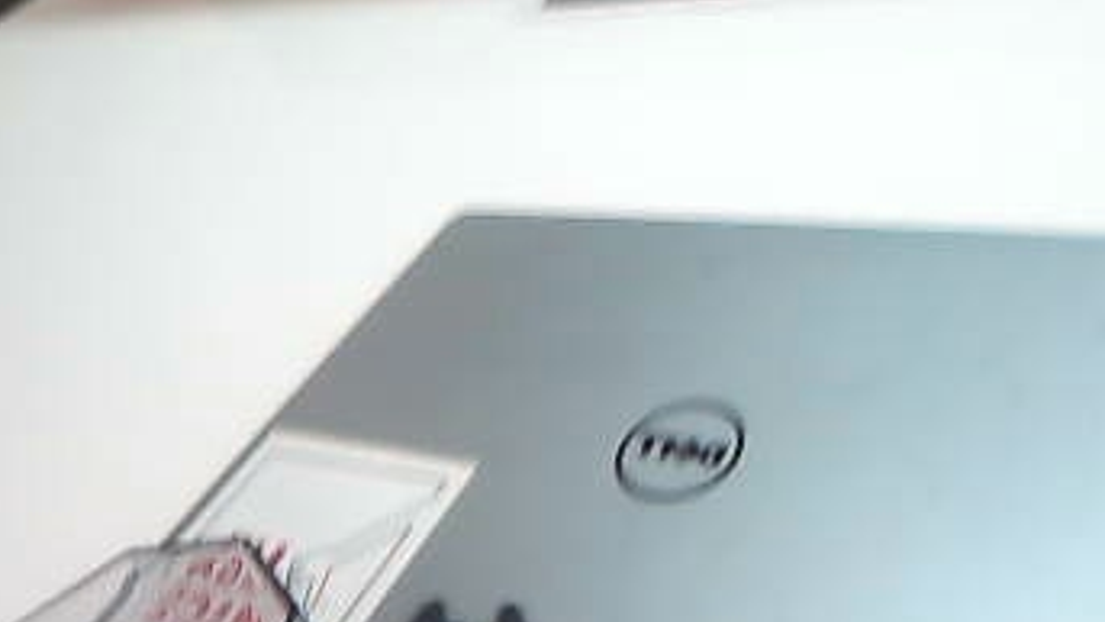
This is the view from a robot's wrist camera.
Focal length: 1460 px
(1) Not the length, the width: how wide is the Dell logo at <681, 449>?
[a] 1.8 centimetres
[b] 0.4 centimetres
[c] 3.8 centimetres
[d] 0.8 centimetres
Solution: [c] 3.8 centimetres
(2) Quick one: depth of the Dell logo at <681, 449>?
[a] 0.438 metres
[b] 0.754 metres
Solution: [a] 0.438 metres
